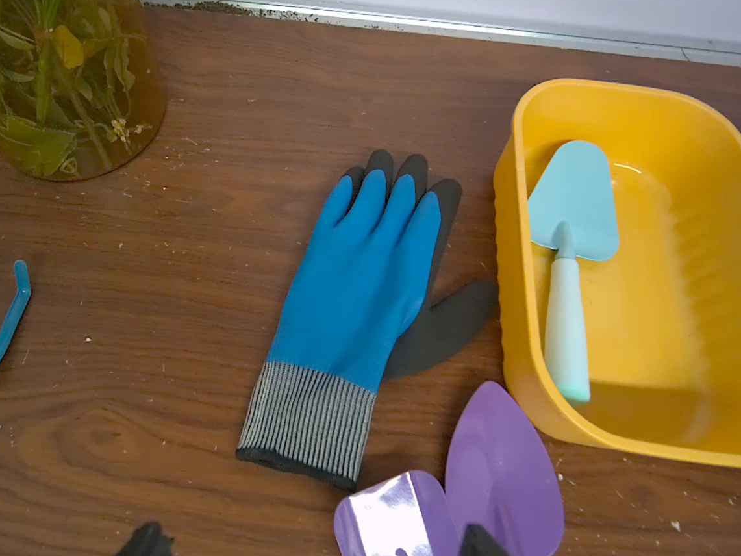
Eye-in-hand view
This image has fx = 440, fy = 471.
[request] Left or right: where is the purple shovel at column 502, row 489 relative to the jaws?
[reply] Right.
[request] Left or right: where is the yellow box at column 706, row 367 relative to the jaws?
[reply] Right.
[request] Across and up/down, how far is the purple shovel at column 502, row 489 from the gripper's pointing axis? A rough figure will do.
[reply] Right: 12 centimetres / down: 14 centimetres.
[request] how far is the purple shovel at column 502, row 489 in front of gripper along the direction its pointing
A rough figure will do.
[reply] 13 centimetres.
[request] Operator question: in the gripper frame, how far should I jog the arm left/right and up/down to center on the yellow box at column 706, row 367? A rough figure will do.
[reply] Right: 28 centimetres / down: 10 centimetres.
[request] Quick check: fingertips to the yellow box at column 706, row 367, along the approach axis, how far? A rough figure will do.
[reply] 19 centimetres.
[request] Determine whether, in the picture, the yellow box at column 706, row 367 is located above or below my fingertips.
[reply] Above.
